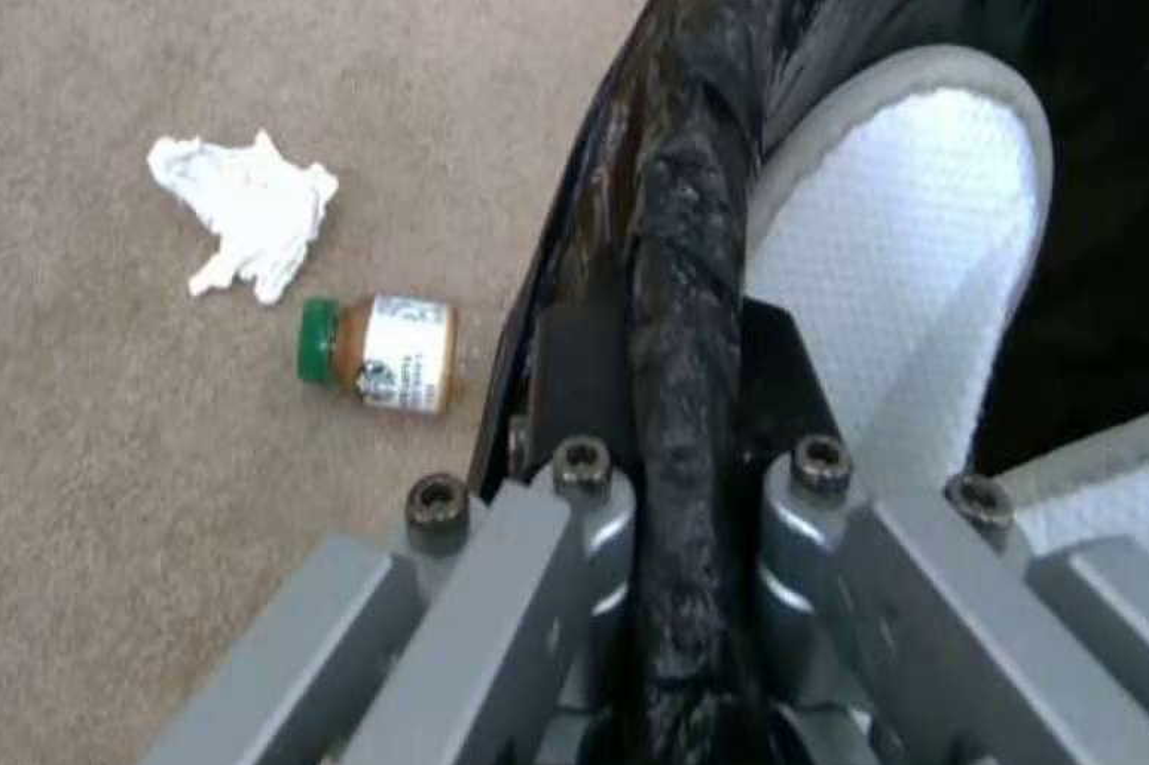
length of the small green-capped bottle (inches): 3.6
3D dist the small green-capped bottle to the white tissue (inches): 5.2
